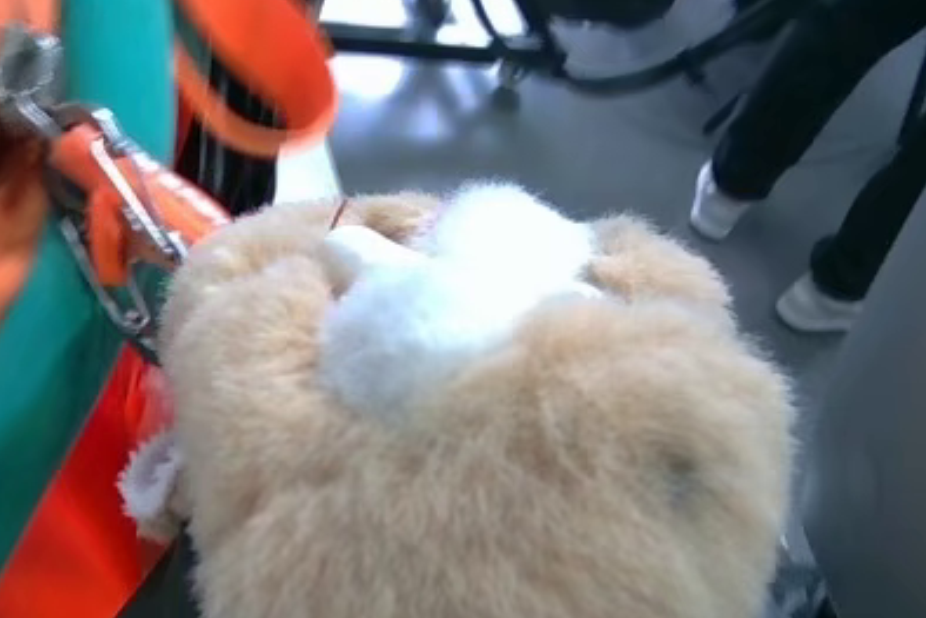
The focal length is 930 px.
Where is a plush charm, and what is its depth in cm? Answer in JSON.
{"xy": [473, 457], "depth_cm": 5.9}
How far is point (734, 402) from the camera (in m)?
0.06
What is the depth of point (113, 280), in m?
0.09
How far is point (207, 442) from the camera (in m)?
0.07
